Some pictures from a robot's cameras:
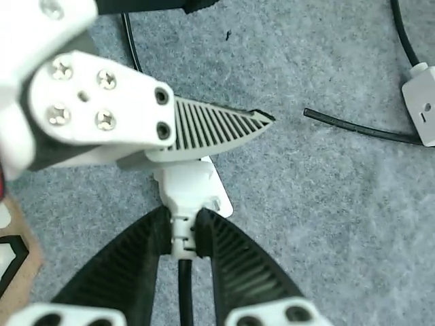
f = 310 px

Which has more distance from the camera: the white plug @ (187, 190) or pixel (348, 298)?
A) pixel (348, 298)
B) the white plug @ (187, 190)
A

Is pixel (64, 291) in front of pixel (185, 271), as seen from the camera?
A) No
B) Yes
B

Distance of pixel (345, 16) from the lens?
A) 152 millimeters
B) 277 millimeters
B

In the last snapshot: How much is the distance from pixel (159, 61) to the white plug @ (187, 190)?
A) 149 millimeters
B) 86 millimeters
A

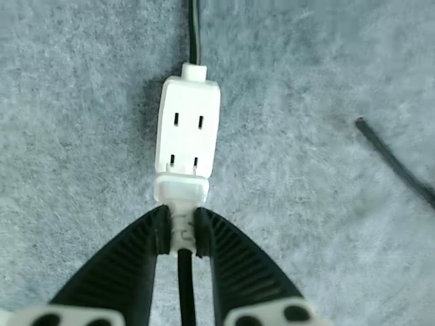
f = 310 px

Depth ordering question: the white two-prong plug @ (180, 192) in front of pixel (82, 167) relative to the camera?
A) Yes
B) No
A

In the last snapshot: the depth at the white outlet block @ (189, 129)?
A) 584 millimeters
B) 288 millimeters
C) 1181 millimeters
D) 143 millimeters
D

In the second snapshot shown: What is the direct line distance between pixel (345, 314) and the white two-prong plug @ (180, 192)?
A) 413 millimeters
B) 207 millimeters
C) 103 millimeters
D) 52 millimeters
B

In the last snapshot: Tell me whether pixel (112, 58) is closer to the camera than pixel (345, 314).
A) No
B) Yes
B

